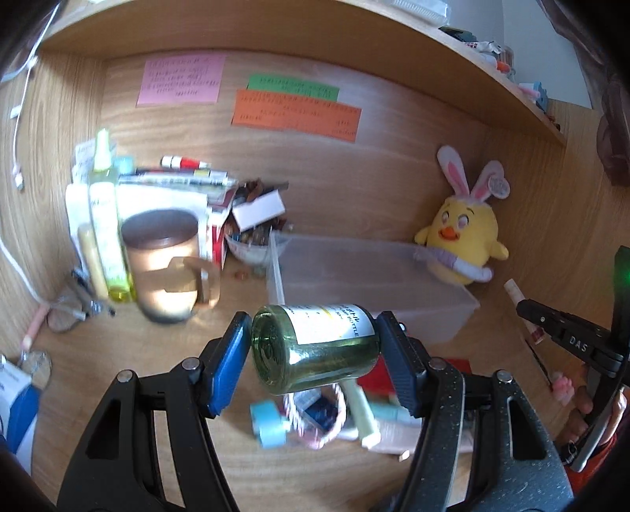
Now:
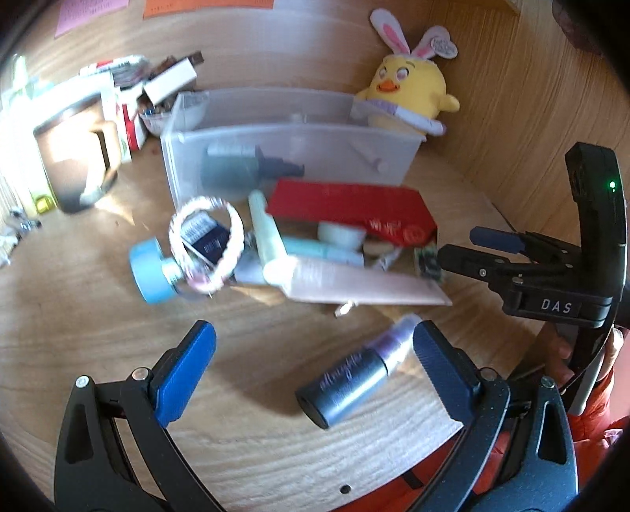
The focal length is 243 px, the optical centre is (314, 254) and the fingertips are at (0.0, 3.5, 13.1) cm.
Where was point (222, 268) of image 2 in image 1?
[331, 433]
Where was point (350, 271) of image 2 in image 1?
[412, 430]
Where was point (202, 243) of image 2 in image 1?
[314, 411]
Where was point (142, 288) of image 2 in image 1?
[263, 438]
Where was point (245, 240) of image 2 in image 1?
[346, 412]
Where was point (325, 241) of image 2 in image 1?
[395, 405]
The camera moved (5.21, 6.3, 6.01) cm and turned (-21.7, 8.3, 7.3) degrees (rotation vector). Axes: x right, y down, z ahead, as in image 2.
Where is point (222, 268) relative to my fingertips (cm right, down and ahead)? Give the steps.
Match in image 1: (331, 433)
Lens distortion: too large to triangulate
Depth by eye: about 12.4 cm
Right of the camera: about -4.9 cm
Down from the camera: about 0.8 cm
From the fingertips = (right, down, depth) - fingertips = (-4.9, 0.8, 12.4) - (0.0, 3.5, 13.1) = (-4.9, -2.7, -0.7) cm
Is that point where the fingertips would close? no
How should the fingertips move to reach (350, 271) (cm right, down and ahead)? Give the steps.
Match in image 1: (412, 430)
Lens distortion: too large to triangulate
Depth by eye: about 15.6 cm
Right of the camera = (x - centre x) * depth / focal length = (350 - 314) * 15.6 / 243 = 2.3 cm
Down from the camera = (y - centre y) * depth / focal length = (271 - 254) * 15.6 / 243 = 1.1 cm
From the fingertips = (right, down, depth) - fingertips = (2.3, 1.1, 15.6) - (0.0, 3.5, 13.1) = (2.3, -2.4, 2.5) cm
Is that point where the fingertips would close? no
